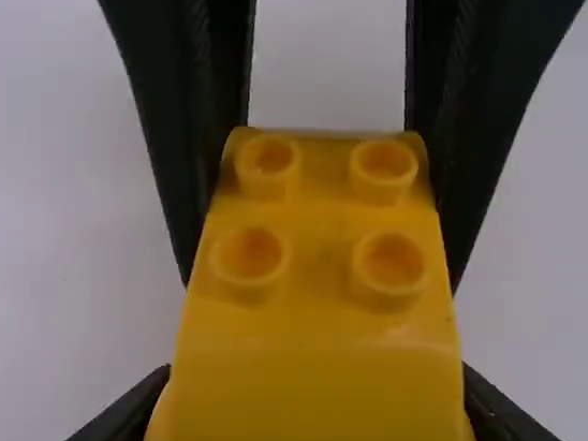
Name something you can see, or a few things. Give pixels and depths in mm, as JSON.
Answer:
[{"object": "studs", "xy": [386, 265], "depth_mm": 55}]

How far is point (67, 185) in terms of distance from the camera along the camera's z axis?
0.463 feet

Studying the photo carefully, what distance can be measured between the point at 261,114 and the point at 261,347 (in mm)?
126

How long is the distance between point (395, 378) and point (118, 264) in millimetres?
99

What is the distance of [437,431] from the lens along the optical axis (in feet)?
0.156

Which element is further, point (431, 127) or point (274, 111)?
point (274, 111)

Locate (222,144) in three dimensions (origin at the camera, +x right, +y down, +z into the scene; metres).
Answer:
(-0.012, -0.012, 0.068)

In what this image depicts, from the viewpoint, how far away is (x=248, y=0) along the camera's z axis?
0.089 metres

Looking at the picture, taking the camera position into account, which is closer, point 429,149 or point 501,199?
point 429,149

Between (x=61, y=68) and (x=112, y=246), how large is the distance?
3.83 inches

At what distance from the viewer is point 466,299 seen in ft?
0.383

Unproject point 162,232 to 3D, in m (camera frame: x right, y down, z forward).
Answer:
(-0.041, 0.004, 0.130)

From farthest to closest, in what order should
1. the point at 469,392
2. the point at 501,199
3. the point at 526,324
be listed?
the point at 501,199 > the point at 526,324 > the point at 469,392

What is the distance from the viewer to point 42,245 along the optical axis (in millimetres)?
127

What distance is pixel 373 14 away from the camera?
0.206 metres

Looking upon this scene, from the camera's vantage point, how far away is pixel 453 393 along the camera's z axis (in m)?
0.048

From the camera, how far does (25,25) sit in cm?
19.7
